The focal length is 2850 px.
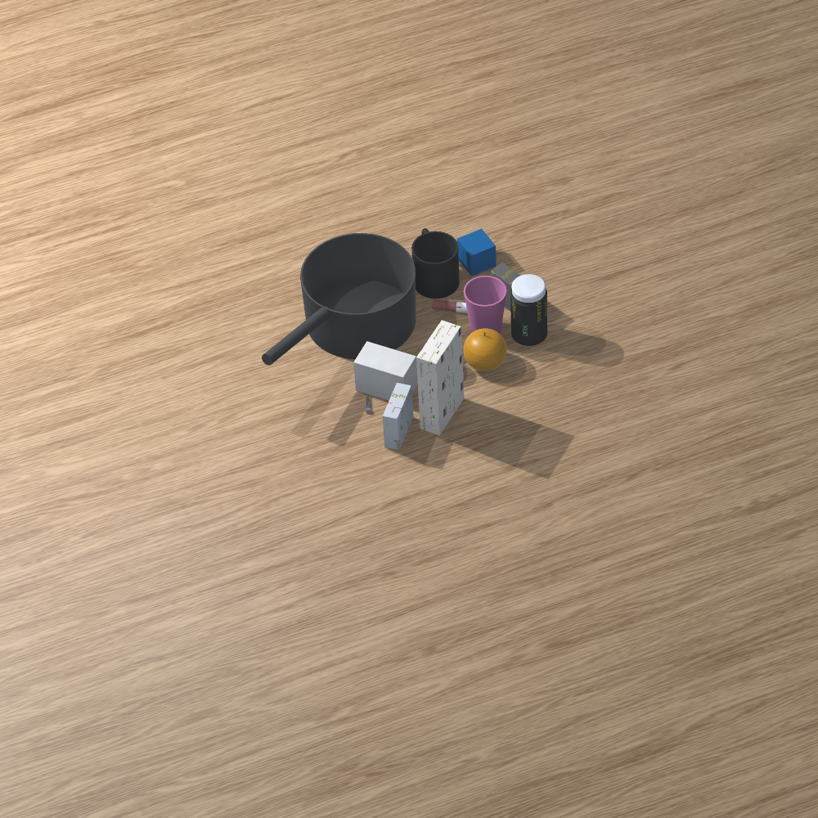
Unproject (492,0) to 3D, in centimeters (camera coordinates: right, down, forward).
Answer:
(16.5, -80.2, 559.2)

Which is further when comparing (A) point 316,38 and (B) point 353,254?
(A) point 316,38

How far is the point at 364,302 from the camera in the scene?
504.2cm

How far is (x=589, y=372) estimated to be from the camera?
16.114 feet

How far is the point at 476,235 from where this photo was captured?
5.077m

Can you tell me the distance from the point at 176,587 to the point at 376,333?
60.1 centimetres

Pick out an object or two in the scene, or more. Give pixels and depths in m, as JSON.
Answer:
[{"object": "mug", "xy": [436, 264], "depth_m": 4.983}, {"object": "box", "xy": [440, 377], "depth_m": 4.735}]

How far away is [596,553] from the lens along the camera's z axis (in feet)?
15.225

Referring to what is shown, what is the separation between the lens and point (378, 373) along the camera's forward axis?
15.894 ft

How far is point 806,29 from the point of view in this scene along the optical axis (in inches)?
216.36

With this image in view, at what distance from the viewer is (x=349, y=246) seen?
5.018 meters

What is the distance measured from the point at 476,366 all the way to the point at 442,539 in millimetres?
366

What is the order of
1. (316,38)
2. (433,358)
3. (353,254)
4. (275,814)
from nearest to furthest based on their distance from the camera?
1. (275,814)
2. (433,358)
3. (353,254)
4. (316,38)

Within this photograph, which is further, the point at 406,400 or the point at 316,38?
the point at 316,38

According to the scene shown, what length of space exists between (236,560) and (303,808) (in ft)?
1.654

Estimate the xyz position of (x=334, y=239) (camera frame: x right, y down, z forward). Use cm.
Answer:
(-13.0, -29.8, 499.5)

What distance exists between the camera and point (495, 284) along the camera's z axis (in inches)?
194.53

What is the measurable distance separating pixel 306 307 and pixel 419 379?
306 millimetres
